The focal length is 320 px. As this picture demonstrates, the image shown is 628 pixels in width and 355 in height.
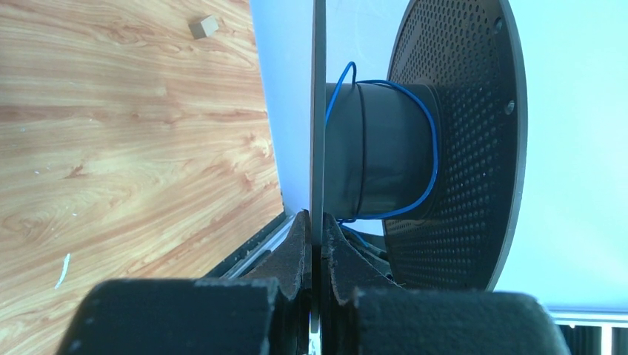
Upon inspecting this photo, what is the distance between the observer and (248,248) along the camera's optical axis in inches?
26.26

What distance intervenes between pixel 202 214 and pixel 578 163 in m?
0.792

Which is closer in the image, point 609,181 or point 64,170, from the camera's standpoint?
point 64,170

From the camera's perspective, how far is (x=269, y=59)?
829mm

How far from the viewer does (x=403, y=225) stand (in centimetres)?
20.1

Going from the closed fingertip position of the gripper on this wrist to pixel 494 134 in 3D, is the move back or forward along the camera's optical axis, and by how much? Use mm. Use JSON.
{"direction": "back", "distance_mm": 31}

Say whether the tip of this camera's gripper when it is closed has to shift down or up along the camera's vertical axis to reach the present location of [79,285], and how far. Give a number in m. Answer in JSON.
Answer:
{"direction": "down", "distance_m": 0.092}

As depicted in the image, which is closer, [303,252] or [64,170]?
[303,252]

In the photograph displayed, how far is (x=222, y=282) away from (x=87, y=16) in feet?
1.508

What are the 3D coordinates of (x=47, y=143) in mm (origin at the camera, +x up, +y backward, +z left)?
(36, -310, 267)

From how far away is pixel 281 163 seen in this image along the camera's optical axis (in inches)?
34.05

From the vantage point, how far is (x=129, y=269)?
0.387 meters

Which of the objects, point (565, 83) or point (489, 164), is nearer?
point (489, 164)

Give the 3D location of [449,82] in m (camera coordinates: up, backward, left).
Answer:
(0.046, -0.151, -0.061)

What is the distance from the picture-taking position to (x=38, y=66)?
12.15 inches

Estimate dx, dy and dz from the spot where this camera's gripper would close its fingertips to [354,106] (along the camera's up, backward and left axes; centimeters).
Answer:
(5.6, -1.7, -1.9)

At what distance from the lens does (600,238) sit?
72.6cm

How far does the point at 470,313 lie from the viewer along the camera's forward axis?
0.032m

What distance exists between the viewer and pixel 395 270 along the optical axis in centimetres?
21.1

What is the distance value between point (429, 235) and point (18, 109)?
0.368m

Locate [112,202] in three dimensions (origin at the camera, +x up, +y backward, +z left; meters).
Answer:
(-0.026, -0.374, 0.244)

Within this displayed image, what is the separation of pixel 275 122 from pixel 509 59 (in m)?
0.774

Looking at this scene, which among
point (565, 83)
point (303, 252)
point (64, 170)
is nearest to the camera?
point (303, 252)

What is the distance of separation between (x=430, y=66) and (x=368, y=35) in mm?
676

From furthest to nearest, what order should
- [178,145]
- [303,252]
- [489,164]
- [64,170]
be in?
[178,145]
[64,170]
[489,164]
[303,252]

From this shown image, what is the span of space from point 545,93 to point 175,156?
0.748m

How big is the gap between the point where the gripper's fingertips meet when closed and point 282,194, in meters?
0.739
